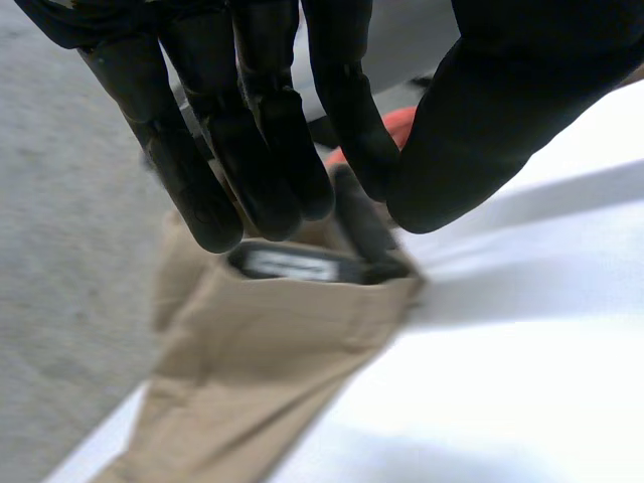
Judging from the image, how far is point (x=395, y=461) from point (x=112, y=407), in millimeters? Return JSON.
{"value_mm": 557}
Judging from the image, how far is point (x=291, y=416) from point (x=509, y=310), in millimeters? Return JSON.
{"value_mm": 203}
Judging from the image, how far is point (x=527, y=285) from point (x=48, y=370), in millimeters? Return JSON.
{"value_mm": 655}
